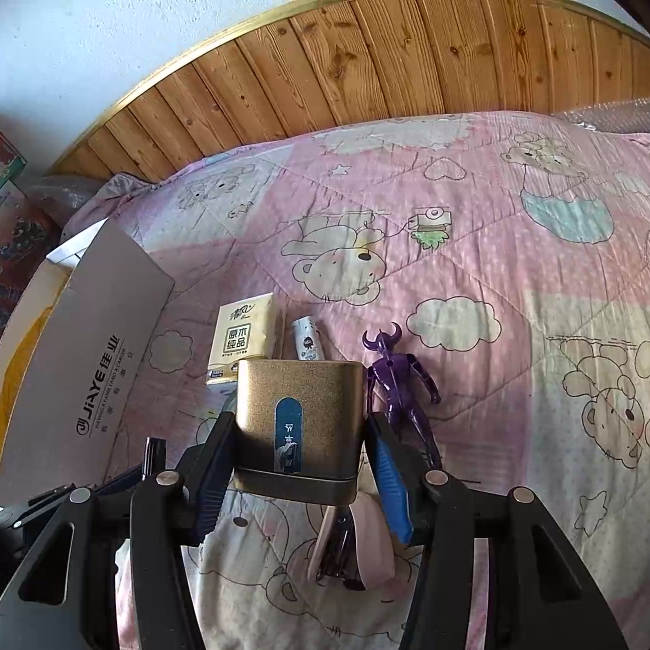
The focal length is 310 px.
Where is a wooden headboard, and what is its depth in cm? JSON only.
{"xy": [252, 77], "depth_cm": 35.7}
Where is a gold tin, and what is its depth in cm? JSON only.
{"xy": [322, 396], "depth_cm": 10.0}
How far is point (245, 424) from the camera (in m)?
0.105
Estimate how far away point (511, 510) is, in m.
0.057
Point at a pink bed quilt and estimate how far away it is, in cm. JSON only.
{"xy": [530, 251], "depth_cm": 19.4}
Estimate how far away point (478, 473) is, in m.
0.145
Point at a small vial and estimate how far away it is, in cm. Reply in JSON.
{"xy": [305, 332], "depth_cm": 22.9}
